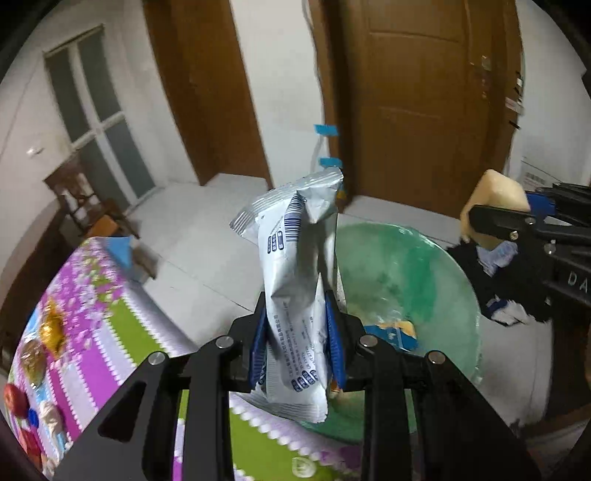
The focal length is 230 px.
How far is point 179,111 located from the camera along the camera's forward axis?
155.6 cm

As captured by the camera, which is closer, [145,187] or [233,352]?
[233,352]

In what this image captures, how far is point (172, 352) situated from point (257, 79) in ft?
4.383

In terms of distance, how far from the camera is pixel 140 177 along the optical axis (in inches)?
80.58

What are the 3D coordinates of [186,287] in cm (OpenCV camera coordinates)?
(-64.5, 27.6, 122.1)

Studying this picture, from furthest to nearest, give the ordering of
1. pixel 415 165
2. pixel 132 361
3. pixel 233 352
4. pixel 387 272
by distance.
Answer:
pixel 415 165, pixel 387 272, pixel 132 361, pixel 233 352

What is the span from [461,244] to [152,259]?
2.020 m

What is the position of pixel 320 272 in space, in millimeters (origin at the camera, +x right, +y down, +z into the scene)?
(13, 17, 120)

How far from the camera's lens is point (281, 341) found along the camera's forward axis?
0.097 metres

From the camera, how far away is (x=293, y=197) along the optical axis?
12.0 centimetres

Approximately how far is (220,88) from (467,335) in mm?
1949

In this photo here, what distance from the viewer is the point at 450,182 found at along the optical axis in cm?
111.8

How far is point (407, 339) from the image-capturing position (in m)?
0.293

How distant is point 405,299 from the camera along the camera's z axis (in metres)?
0.317

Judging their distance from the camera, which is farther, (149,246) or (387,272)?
(149,246)

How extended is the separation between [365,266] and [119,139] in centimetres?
257.7

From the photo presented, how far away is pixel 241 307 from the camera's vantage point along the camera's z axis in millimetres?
1084

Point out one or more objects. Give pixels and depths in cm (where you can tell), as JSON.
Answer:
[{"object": "apple", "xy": [14, 402]}, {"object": "green-lined trash bin", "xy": [436, 274], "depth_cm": 23.9}, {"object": "slice", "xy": [492, 199]}, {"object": "silver snack wrapper", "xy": [296, 281], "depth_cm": 10.8}]
